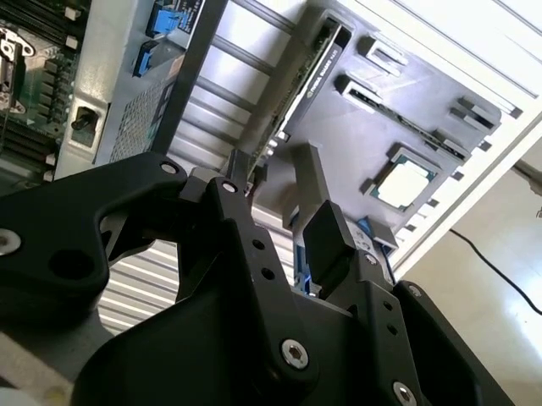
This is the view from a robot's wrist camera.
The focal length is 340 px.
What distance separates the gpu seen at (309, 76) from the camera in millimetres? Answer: roughly 235 mm
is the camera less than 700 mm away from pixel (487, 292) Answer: no
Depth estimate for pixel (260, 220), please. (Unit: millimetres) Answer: roughly 396 mm
